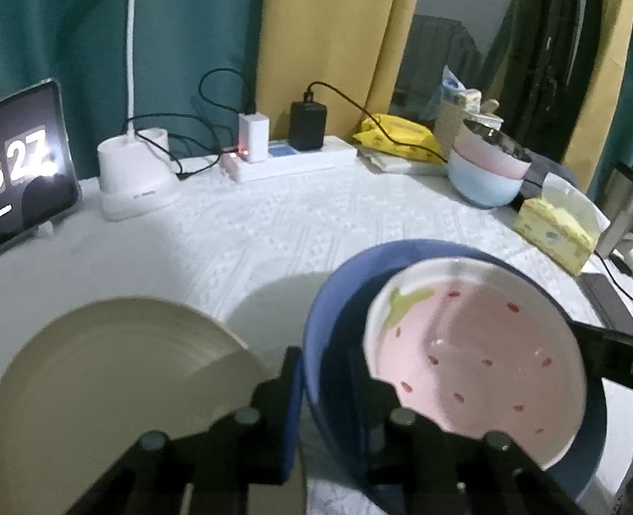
Where in the image do you see a blue bowl, and how far from the camera (in cm)? (Use 'absent' if it's out of view.)
(326, 317), 13.1 centimetres

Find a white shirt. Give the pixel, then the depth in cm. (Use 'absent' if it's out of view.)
absent

